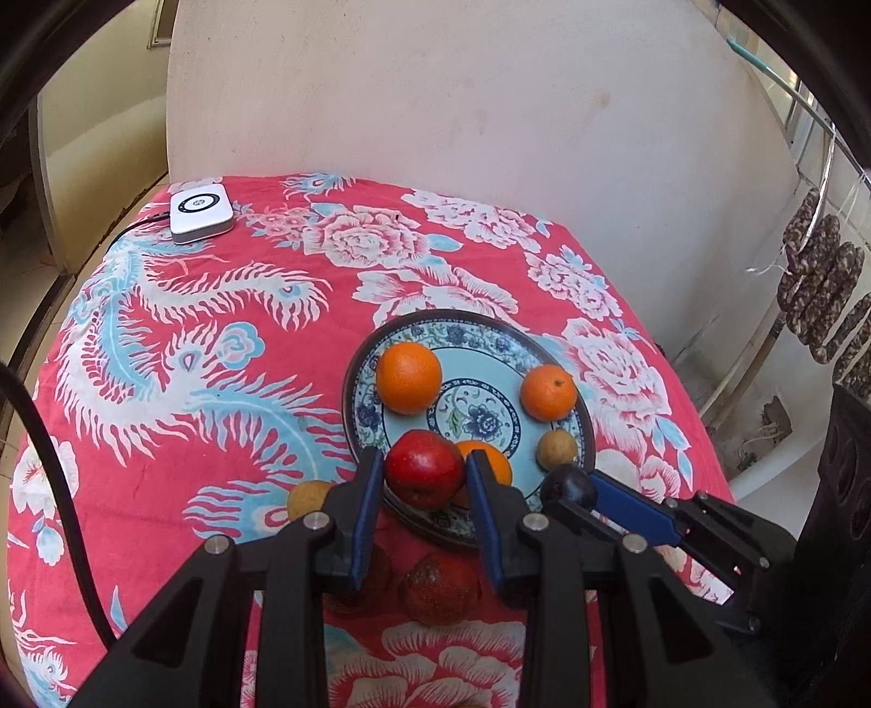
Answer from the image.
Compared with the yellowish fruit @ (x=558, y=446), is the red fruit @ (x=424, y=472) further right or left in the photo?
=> Left.
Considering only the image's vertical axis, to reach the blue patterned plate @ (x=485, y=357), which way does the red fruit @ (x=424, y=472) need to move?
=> Up.
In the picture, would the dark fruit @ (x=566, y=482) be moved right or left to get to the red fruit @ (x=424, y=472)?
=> Left.
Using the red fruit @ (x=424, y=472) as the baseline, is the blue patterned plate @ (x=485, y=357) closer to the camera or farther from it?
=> Farther.
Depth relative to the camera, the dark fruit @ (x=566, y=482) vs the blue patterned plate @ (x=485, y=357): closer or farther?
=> Closer.
